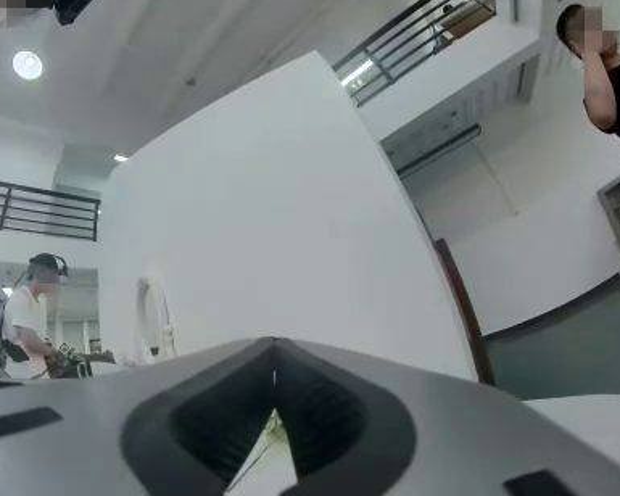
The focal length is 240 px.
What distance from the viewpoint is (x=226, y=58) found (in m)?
3.924

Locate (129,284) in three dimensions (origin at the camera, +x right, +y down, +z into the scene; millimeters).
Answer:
(-1611, 370, 1840)

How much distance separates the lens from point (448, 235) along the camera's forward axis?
2916 mm

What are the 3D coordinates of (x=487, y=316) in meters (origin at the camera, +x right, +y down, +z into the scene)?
(2.133, 0.849, 2.650)

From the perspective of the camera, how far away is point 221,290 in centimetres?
106.5

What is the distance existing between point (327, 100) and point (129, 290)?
2.178 m

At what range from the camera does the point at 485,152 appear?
261.7cm

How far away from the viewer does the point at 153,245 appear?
154.9cm

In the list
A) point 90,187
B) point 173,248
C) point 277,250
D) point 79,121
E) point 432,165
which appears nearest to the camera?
point 277,250

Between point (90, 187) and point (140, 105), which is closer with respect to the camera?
point (140, 105)

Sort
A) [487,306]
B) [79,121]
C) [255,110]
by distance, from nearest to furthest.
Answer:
[255,110] < [487,306] < [79,121]

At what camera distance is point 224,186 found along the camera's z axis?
1108 mm

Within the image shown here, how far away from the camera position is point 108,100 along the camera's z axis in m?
3.535

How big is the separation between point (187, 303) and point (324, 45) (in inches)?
217.27

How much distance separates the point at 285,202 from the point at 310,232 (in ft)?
0.534

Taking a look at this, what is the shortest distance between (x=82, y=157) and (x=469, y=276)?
7.747 m

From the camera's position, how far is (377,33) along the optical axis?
87.89 inches

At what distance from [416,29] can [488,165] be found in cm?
182.7

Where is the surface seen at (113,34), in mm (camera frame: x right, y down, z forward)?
(-3402, -3789, 2469)

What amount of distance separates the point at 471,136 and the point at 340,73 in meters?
1.743

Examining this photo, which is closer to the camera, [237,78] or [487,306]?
[487,306]

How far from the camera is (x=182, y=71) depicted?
148.76 inches

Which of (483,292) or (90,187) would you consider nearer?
(483,292)
